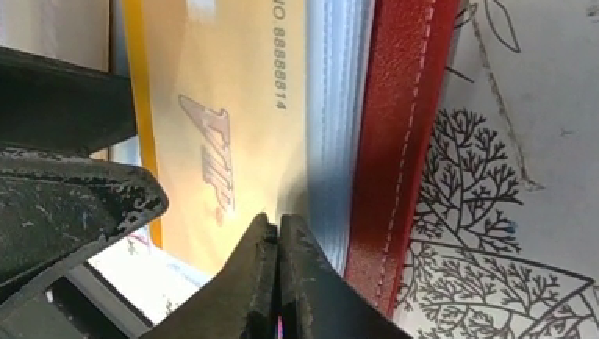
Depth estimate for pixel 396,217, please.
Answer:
13.9 cm
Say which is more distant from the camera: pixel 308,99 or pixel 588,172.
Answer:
Pixel 308,99
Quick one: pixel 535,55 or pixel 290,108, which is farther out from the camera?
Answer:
Pixel 290,108
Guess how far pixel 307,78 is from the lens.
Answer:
13.3 cm
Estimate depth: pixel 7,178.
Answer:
13.3 cm
